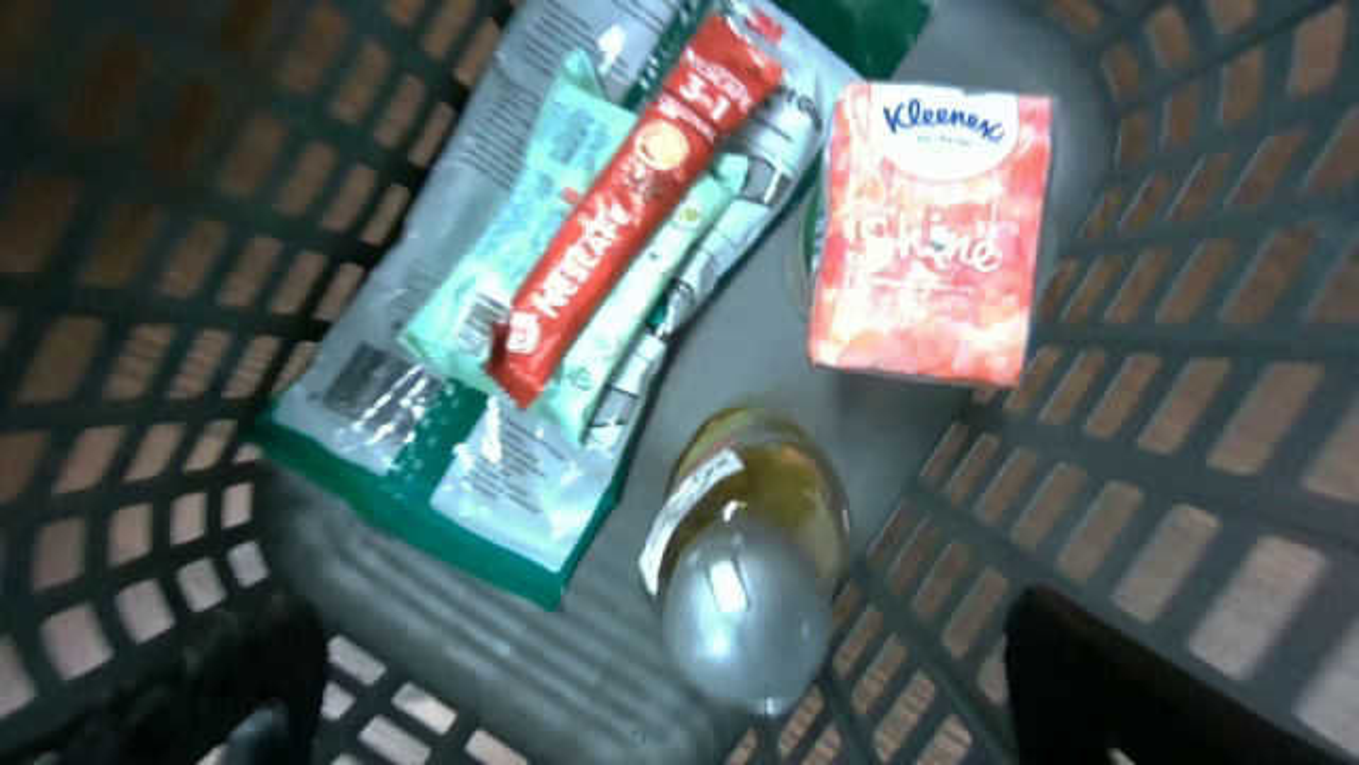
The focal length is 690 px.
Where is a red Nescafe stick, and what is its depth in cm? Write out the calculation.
Pixel: (725, 75)
Endpoints: (492, 377), (748, 43)
Apparent size = sqrt((748 - 492)^2 + (377 - 43)^2) = 421 px
Physical size ≈ 15.3 cm
Depth = focal length * physical size / apparent size = 690 * 15.3 / 421 = 25.1 cm
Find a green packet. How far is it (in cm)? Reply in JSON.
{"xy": [446, 336], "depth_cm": 26.0}
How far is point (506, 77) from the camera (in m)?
0.26
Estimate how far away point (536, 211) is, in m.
0.25
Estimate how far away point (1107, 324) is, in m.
0.21
